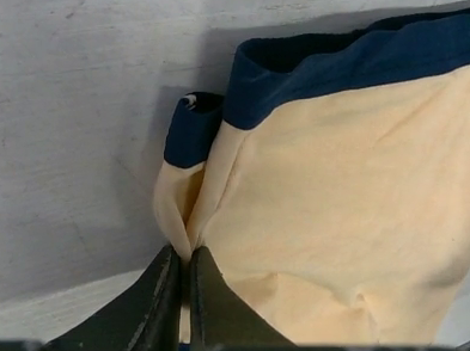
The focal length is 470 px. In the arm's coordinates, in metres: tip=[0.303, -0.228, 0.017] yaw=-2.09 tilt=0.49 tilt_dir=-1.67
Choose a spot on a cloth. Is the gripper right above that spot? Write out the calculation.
Cloth: at (343, 183)
Where the gripper would land: (184, 246)
Error right in the image ≈ 0.061 m
Error up in the image ≈ 0.007 m
Image right, in the arm's axes = (cos(yaw), sin(yaw)) = (cos(-2.09), sin(-2.09)) = (-0.496, -0.868)
Image up, in the arm's axes = (-sin(yaw), cos(yaw)) = (0.868, -0.496)
Move = error right × image right + error up × image up = 0.061 × (-0.496, -0.868) + 0.007 × (0.868, -0.496) = (-0.024, -0.056) m
New position = tip + move = (0.303, -0.228) + (-0.024, -0.056) = (0.279, -0.284) m
Distance to move = √((-0.024)² + (-0.056)²) = 0.061 m
Lined up (within 0.02 m)? 0.061 ≥ 0.02, so no
